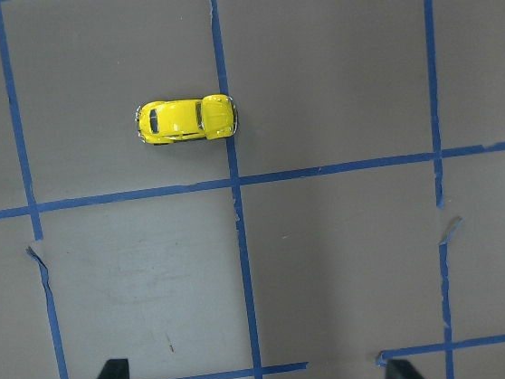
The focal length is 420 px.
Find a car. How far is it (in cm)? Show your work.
Pixel: (187, 119)
Opposite edges: (137, 125), (236, 114)
Apparent size = √((236 - 137)² + (125 - 114)²) = 100 px
Physical size ≈ 11.2 cm
Distance = focal length · physical size / apparent size = 420 · 11.2 / 100 = 47.0 cm
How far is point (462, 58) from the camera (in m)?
0.48
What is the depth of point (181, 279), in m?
0.51
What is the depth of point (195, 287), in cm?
51.4
